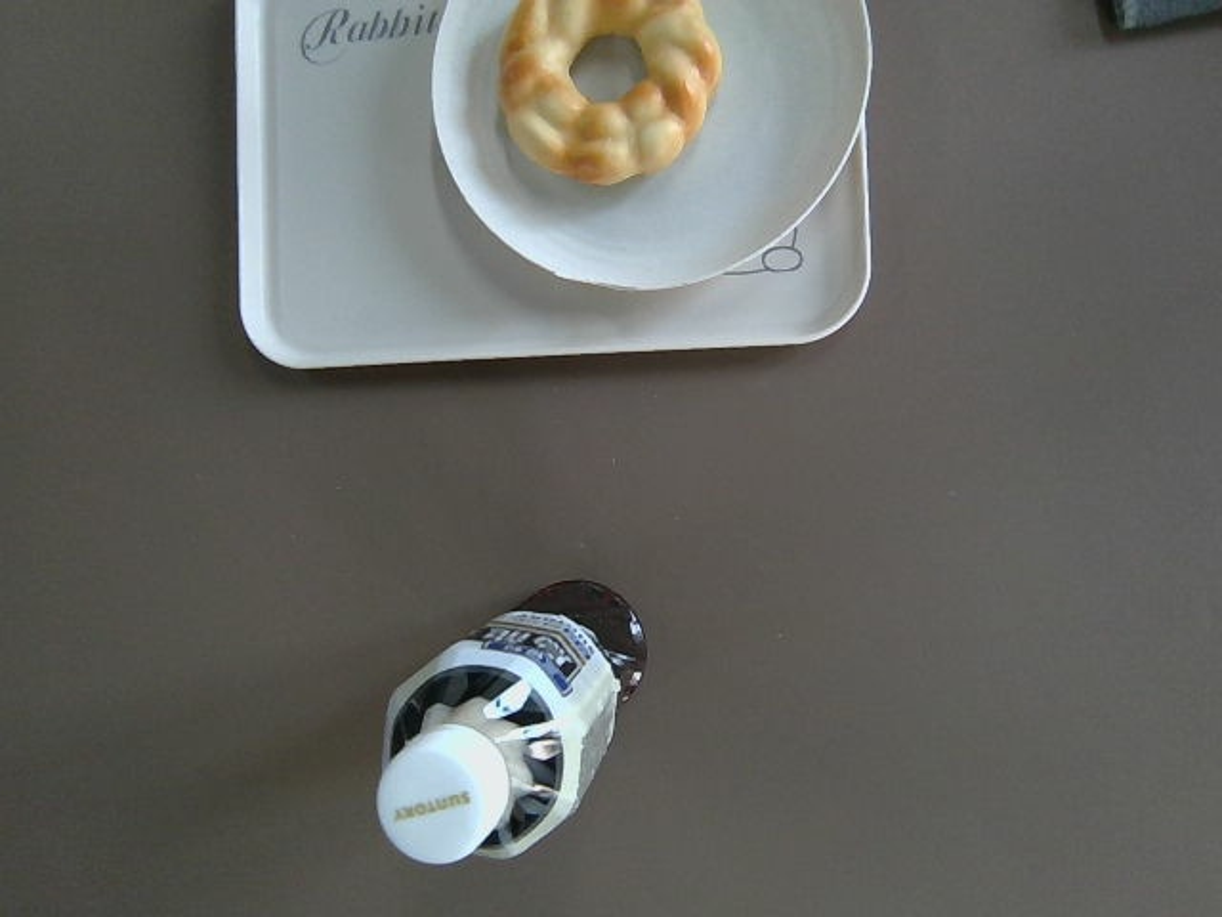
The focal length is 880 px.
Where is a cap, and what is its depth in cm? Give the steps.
Position in the image: (443, 791)
Opposite edges: (397, 848), (488, 740)
Span in pixels = √((488 - 397)² + (848 - 740)²) = 141 px
Real span ≈ 3.3 cm
Depth = focal length × real span / span in pixels = 880 × 3.3 / 141 = 20.6 cm
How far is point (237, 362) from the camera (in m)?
0.46
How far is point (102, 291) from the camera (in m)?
0.47
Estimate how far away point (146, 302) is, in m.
0.47
